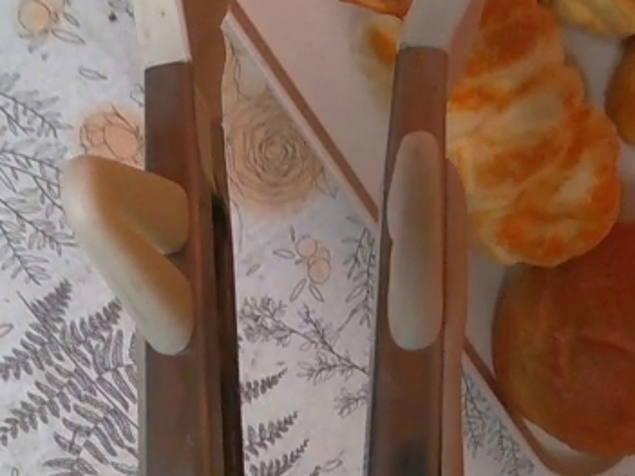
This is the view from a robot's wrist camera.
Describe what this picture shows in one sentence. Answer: Two gripper fingers with pale pads reach over a surface printed with plants and flowers, next to a light tray of baked goods.
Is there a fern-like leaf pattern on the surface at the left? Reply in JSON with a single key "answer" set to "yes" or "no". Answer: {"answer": "yes"}
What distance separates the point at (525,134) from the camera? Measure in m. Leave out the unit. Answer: 0.230
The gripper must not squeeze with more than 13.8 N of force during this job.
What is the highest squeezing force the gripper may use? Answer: The gripper may use at most 13.8 N.
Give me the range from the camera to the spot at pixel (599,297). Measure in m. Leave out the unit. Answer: 0.252
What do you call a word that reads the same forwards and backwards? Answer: A palindrome
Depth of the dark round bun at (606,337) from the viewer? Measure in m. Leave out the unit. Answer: 0.252
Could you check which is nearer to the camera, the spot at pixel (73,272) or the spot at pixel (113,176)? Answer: spot at pixel (113,176)
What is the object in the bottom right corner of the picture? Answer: A round reddish-brown bun
